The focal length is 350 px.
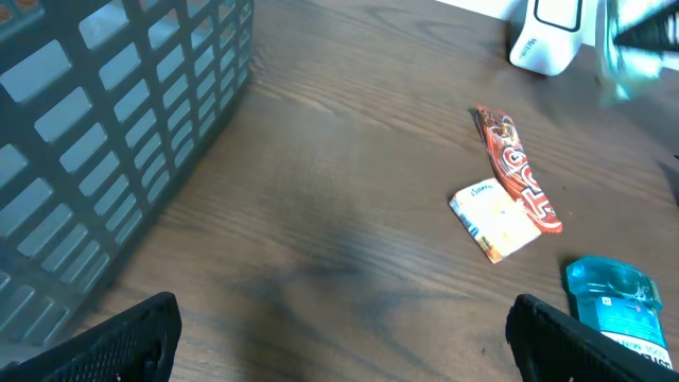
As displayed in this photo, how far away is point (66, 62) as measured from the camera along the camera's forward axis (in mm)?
137

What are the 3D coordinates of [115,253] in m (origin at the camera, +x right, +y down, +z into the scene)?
(-0.159, 0.043, 0.240)

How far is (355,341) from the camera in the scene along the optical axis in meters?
0.276

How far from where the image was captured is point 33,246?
16.2cm

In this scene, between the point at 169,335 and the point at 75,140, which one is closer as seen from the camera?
the point at 169,335

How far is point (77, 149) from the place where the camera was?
0.533ft

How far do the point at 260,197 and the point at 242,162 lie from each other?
0.044 m

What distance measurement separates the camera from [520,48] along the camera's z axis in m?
0.498

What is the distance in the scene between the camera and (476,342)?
0.961 feet

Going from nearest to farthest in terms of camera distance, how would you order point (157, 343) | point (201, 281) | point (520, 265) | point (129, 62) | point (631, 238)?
1. point (157, 343)
2. point (129, 62)
3. point (201, 281)
4. point (520, 265)
5. point (631, 238)

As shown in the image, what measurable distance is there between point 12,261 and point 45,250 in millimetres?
17

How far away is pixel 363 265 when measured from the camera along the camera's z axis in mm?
310

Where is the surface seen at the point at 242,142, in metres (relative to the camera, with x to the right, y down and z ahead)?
(-0.103, -0.051, 0.355)

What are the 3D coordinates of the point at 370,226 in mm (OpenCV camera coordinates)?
(28, 33, 332)

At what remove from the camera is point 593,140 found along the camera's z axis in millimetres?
461

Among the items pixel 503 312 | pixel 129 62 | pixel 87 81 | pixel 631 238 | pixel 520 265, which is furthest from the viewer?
pixel 631 238

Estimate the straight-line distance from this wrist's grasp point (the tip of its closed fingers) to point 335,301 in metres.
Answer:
0.203

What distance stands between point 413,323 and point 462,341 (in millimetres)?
44

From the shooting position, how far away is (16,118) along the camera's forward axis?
0.127m

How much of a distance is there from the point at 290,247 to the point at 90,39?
0.680 feet

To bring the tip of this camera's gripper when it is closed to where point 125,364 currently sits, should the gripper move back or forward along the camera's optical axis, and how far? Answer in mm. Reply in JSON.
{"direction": "back", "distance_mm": 20}

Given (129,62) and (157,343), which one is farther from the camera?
(129,62)

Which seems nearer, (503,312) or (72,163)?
(72,163)

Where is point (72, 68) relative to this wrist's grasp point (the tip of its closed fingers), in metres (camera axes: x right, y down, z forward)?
(-0.111, -0.085, 0.046)

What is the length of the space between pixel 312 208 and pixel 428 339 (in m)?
0.153

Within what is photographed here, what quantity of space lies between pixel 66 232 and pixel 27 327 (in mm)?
55

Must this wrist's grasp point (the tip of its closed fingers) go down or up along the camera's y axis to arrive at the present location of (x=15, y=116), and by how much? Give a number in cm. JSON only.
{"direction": "up", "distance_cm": 6.2}
